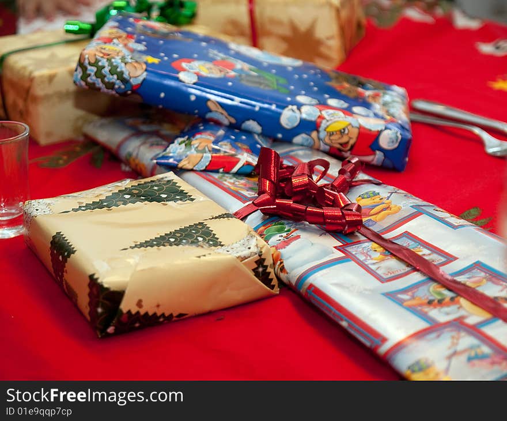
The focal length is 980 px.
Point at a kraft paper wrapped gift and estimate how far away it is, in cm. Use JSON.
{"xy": [147, 252], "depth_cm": 62.2}
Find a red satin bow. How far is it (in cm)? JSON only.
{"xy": [306, 192], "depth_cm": 71.1}
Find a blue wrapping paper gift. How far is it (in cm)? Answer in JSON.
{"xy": [249, 90], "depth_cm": 81.0}
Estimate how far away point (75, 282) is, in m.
0.619
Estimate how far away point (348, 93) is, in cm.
86.5
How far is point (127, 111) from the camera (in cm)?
92.0
